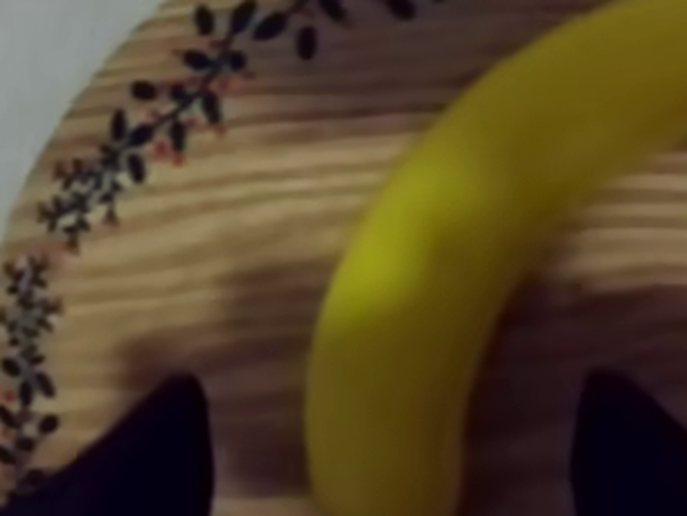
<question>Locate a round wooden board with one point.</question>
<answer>(208,199)</answer>
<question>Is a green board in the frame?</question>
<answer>Nope</answer>
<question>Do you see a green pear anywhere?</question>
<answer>Nope</answer>
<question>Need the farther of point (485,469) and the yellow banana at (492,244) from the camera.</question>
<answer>Point (485,469)</answer>
